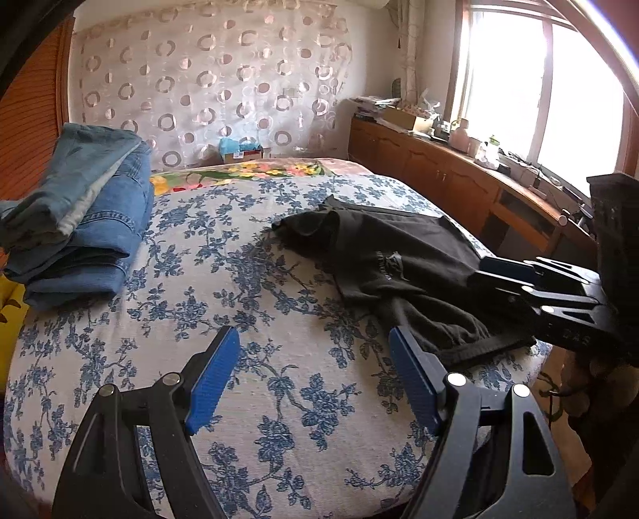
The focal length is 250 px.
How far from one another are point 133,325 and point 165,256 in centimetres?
10.0

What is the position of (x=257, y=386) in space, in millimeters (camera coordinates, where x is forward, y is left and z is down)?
(156, 38, 82)

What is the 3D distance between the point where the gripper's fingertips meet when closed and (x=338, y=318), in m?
0.083

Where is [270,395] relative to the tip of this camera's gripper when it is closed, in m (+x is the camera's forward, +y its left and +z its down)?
(0.022, 0.028, 0.052)

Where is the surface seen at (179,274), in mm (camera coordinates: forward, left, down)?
(230, 137, 6)

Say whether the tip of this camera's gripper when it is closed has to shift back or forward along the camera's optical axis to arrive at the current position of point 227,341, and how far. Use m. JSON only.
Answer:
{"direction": "back", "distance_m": 0.029}

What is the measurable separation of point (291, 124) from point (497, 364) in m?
2.104

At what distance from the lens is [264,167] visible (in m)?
1.216

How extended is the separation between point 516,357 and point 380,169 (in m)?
1.881

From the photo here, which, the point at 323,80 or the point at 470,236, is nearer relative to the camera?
the point at 470,236

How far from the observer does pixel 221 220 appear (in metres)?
0.314

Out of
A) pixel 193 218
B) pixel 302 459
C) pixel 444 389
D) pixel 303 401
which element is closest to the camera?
pixel 444 389

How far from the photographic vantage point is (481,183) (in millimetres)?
1052

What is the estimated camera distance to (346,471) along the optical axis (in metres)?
0.114

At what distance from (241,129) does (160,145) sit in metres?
0.676

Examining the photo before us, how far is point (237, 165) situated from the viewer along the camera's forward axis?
1.214 meters

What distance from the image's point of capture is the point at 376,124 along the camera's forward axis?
1703 millimetres

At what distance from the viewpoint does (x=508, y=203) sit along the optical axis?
0.951m

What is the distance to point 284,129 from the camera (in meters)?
1.809

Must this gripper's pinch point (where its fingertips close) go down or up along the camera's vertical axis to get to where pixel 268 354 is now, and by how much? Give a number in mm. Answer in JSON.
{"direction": "down", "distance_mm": 29}

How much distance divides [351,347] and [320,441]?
80mm

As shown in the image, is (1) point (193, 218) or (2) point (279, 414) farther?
(1) point (193, 218)

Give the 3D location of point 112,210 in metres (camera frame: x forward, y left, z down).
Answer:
(0.183, 0.201, -0.058)

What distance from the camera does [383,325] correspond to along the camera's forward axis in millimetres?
203

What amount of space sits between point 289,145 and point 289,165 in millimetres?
795

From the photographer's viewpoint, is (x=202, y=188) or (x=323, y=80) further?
(x=323, y=80)

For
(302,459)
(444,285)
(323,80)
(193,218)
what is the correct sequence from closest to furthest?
(302,459)
(444,285)
(193,218)
(323,80)
